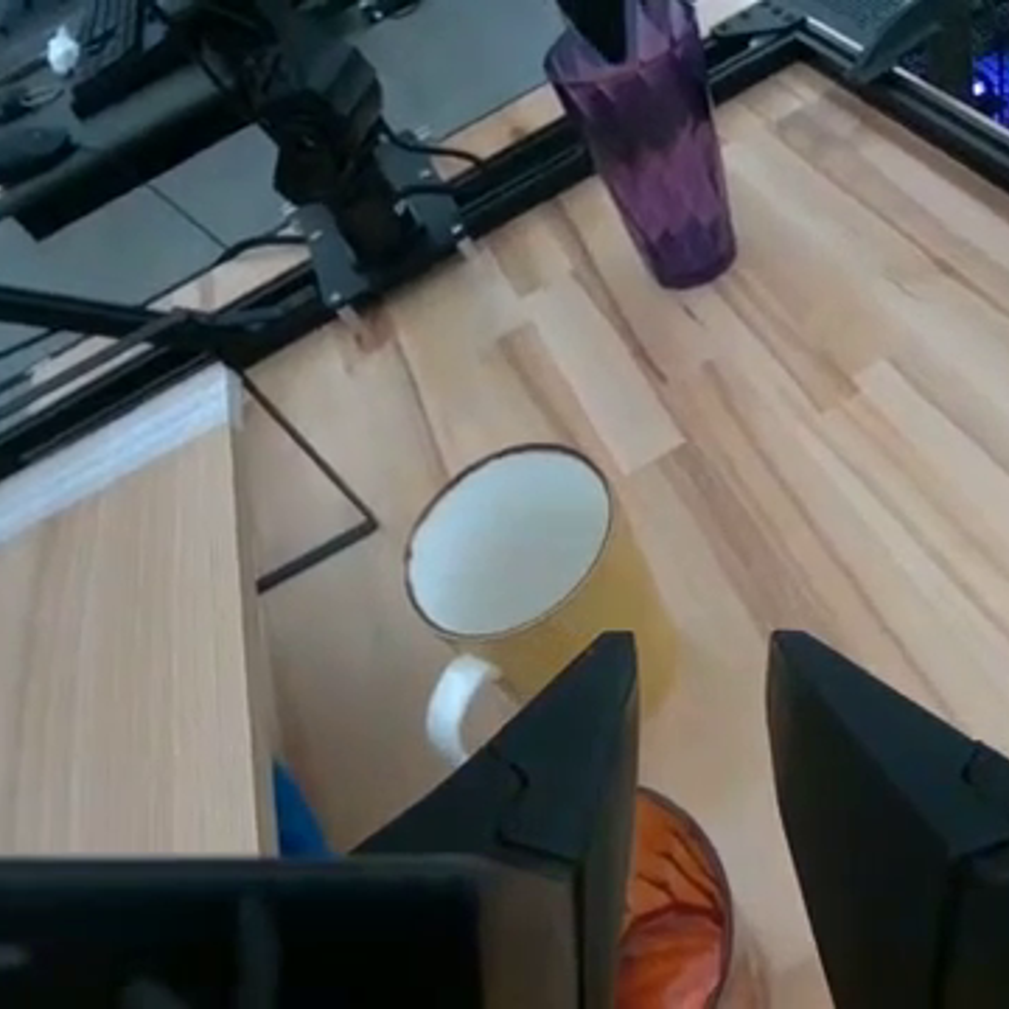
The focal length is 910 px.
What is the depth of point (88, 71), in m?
1.08
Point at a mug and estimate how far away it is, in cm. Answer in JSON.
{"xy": [528, 573], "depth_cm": 36.7}
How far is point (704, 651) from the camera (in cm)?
44.1
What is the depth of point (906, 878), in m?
0.07
